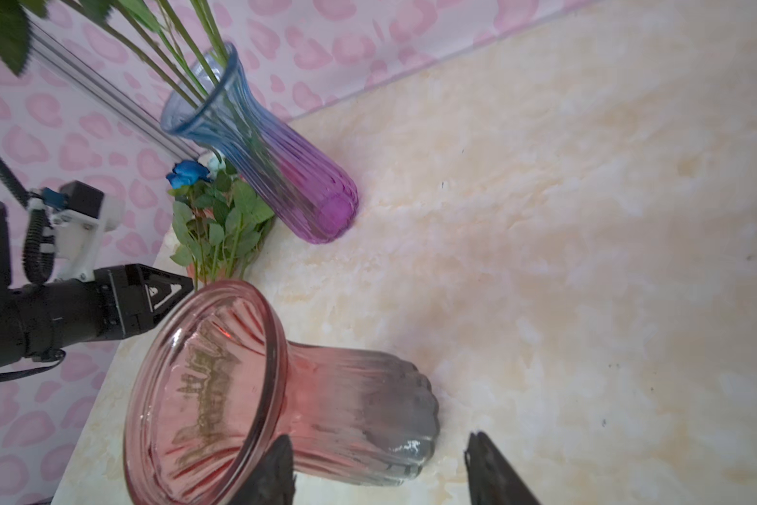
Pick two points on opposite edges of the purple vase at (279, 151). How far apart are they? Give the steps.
Real size ≈ 20.7 cm
Opposite edges: (209, 95), (355, 211)
Size in the image = √((355 − 209)² + (211 − 95)²) = 186 px
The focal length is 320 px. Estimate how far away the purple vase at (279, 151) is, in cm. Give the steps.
Depth = focal length × real size / size in the image = 320 × 20.7 / 186 = 35.6 cm
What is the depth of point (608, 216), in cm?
29.2
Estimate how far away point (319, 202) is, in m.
0.397
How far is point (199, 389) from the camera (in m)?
0.183
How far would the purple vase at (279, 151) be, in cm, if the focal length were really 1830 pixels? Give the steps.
Depth = focal length × real size / size in the image = 1830 × 20.7 / 186 = 203.7 cm
